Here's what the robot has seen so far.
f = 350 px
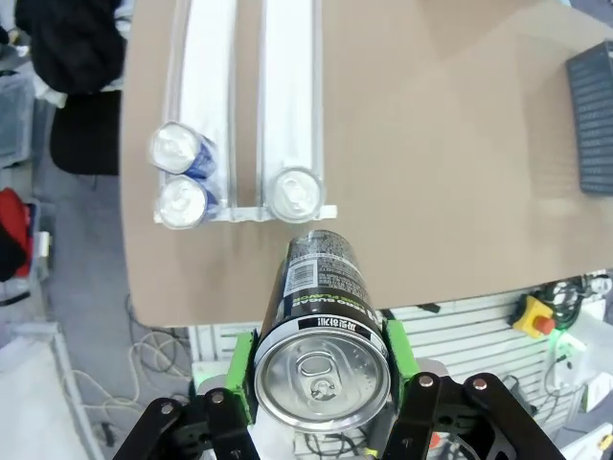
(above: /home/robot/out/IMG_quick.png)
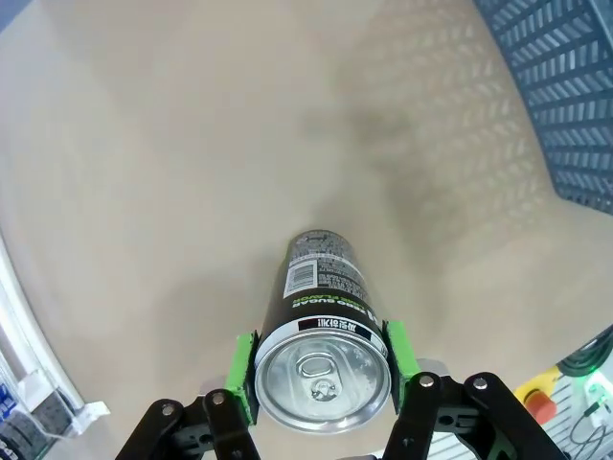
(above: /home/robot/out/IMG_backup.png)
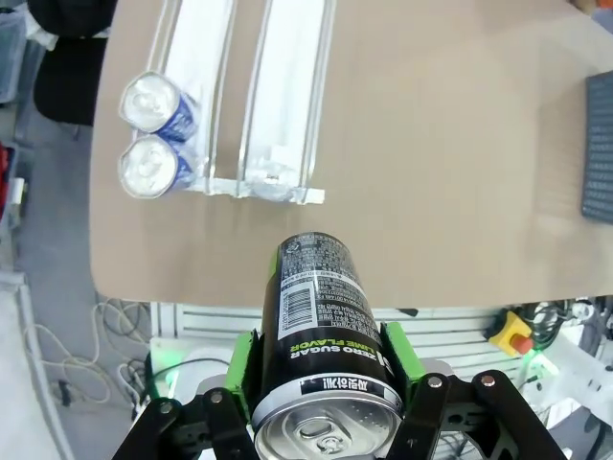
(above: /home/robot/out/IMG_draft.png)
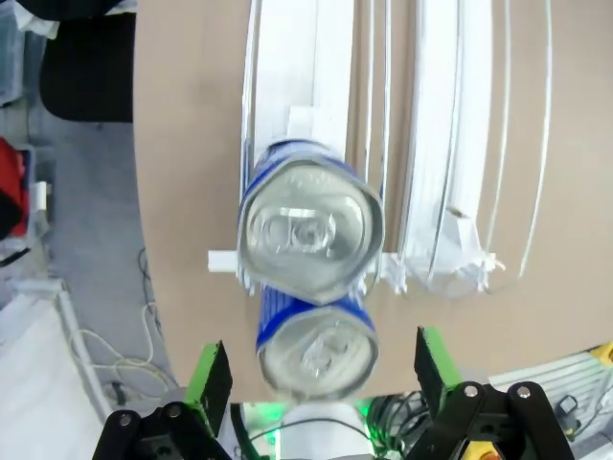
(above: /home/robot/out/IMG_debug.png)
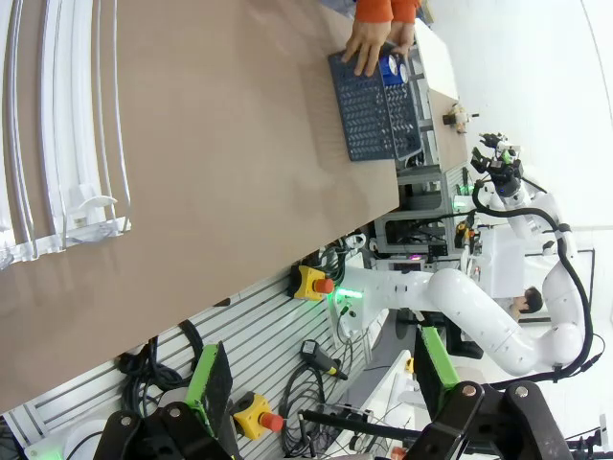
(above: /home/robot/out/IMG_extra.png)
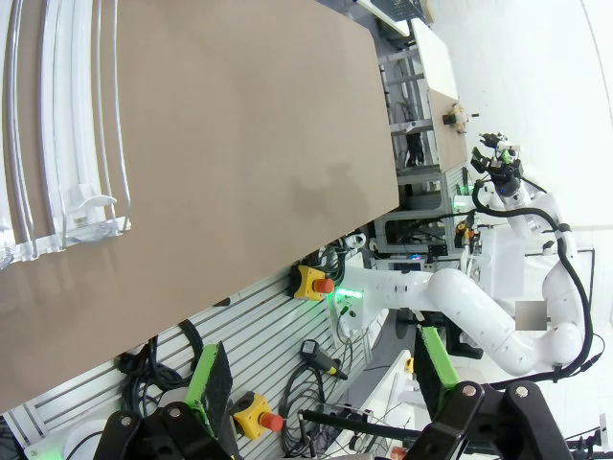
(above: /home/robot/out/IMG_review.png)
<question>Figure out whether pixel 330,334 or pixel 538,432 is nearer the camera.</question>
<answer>pixel 538,432</answer>
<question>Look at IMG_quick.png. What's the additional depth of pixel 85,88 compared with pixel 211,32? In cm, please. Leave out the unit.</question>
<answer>34.4</answer>
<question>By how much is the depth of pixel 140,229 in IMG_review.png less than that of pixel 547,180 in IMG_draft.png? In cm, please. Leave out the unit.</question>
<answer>7.7</answer>
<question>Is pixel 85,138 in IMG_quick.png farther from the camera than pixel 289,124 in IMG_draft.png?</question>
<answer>Yep</answer>
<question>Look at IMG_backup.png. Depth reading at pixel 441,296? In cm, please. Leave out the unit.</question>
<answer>26.6</answer>
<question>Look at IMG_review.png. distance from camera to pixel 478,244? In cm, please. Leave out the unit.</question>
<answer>291.9</answer>
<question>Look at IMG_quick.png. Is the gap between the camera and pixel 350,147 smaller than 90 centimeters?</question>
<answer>Yep</answer>
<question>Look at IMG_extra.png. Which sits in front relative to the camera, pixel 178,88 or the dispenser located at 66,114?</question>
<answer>dispenser located at 66,114</answer>
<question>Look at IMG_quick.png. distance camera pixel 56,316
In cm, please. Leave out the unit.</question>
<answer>131.0</answer>
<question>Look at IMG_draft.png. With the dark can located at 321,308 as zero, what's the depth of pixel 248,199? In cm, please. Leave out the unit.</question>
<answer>28.7</answer>
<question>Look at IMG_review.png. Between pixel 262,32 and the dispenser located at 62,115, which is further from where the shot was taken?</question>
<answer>pixel 262,32</answer>
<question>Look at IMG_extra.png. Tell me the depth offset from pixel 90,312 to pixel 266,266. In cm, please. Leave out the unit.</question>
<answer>25.0</answer>
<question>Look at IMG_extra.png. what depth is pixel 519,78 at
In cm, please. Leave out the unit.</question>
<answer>319.5</answer>
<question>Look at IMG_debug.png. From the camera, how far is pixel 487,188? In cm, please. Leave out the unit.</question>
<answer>26.9</answer>
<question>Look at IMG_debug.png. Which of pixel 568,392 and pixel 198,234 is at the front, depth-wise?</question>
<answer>pixel 198,234</answer>
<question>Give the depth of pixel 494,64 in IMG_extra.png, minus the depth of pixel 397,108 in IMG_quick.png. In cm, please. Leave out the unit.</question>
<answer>284.3</answer>
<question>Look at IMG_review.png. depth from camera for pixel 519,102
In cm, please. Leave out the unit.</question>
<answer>326.9</answer>
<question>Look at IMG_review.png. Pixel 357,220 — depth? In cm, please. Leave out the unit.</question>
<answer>86.5</answer>
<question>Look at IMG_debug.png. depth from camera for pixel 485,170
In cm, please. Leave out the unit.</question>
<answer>26.4</answer>
